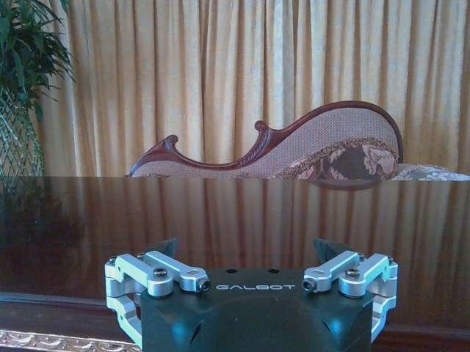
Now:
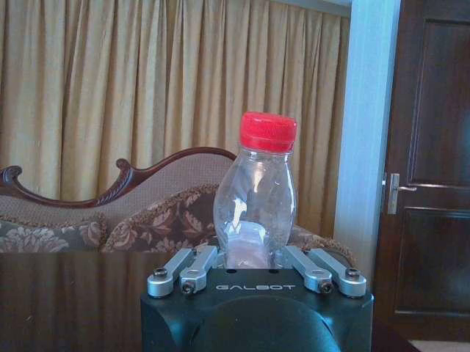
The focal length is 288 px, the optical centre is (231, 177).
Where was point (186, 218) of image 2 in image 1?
[330, 174]
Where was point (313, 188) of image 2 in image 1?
out of view
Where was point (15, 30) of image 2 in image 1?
[161, 20]
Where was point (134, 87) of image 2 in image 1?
[263, 52]
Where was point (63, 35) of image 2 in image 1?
[198, 14]
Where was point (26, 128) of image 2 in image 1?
[174, 105]
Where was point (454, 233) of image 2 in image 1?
out of view
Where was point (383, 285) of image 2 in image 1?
out of view
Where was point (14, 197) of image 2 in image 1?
[174, 162]
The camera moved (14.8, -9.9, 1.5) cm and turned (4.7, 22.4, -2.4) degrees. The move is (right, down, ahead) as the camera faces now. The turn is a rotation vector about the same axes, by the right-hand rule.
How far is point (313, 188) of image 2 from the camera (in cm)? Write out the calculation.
Match in image 1: out of view, so can't triangulate
Estimated depth ~ 262.7 cm
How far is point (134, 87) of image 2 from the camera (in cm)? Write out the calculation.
Match in image 1: (263, 52)
Lens distortion: small
Without the rotation = (263, 52) rotated by (-4.7, -22.4, 2.4) degrees = (154, 75)
Parallax in x = 154 - 134 = 20 px
Pixels from centre = 154 - 231 = -77 px
Depth = (focal length * move right - pixels from centre * move ahead) / parallax = (288 * 14.8 - (-77) * 1.5) / 20 = (4262.4 - (-115.5)) / 20 = 4377.9 / 20 = 218.9 cm
